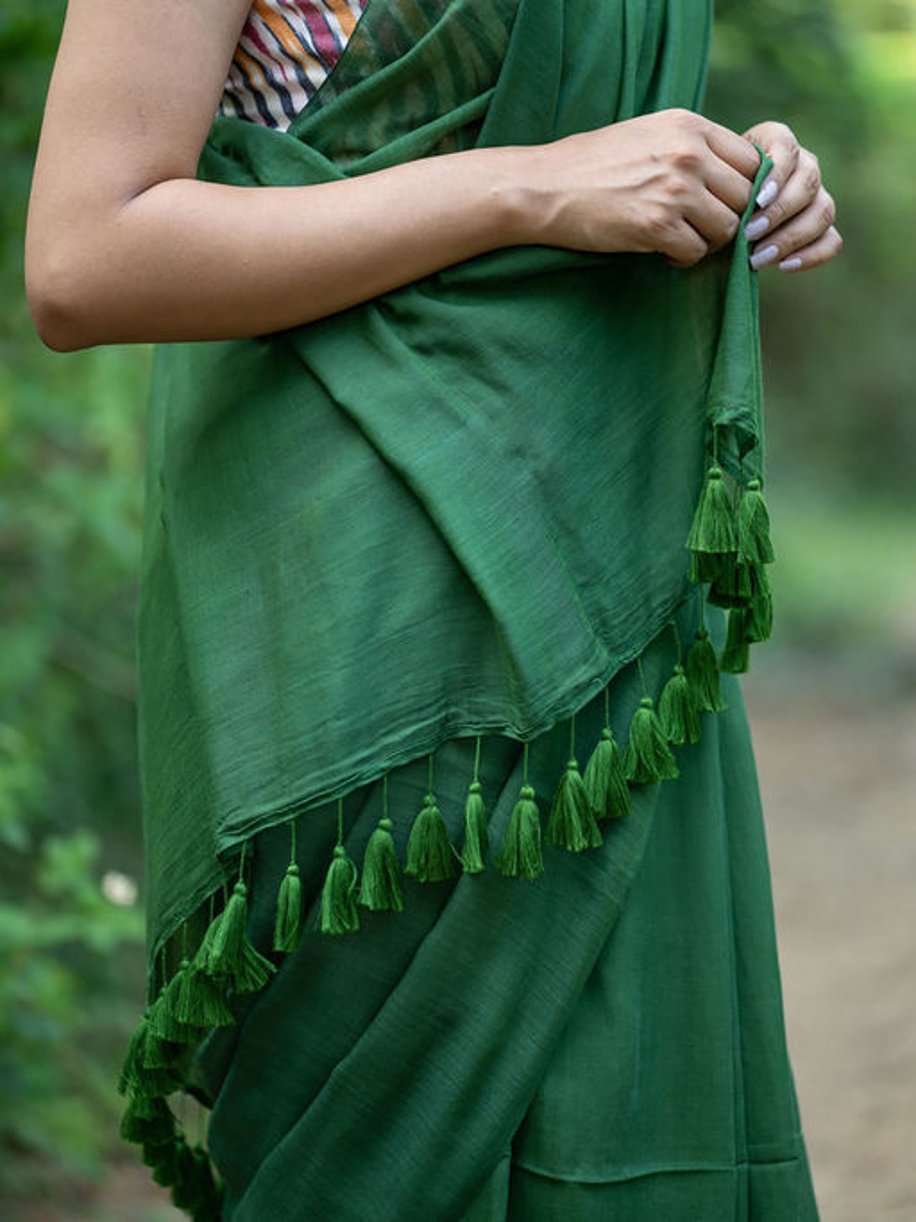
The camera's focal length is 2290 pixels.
Q1. camera to the tassel near [288, 906] distance pls
A1. approximately 108.2 cm

Q2. How far is the spot at [237, 872] away from the green tassel near [235, 949]?
A2. approximately 3.8 cm

Q3. At what distance from the camera does the green tassel near [235, 949] appear?
A3. approximately 108.4 cm

Q4. camera to the spot at [179, 1026] distance pls
A4. approximately 111.8 cm

Q5. What's the distance to the spot at [237, 872] from the camera position?
A5. approximately 109.8 cm

